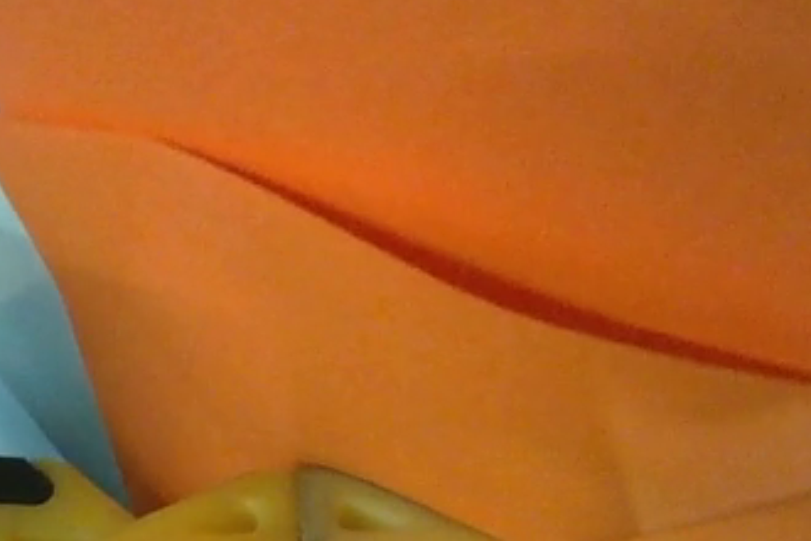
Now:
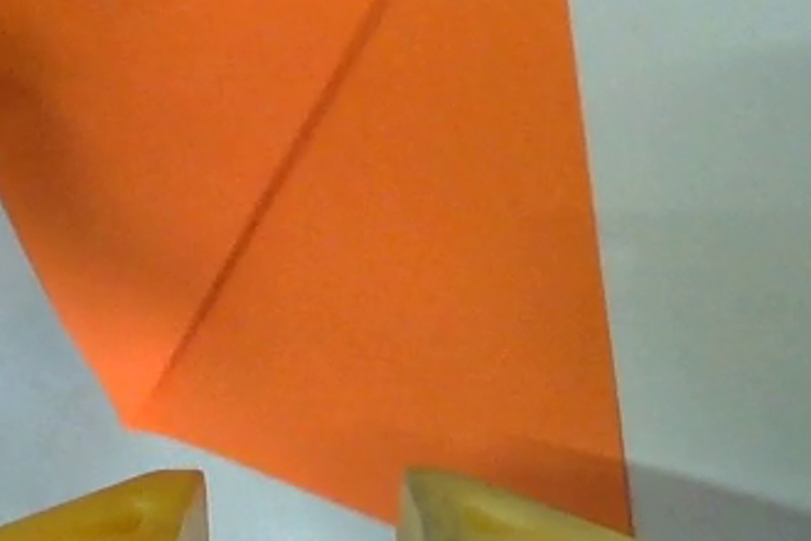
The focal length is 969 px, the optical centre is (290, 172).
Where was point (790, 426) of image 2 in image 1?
out of view
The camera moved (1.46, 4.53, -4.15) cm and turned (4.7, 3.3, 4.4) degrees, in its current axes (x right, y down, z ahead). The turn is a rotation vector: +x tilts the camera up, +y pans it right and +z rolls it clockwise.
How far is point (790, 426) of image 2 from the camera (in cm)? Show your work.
In image 1: out of view, so can't triangulate
Depth ≈ 9.0 cm
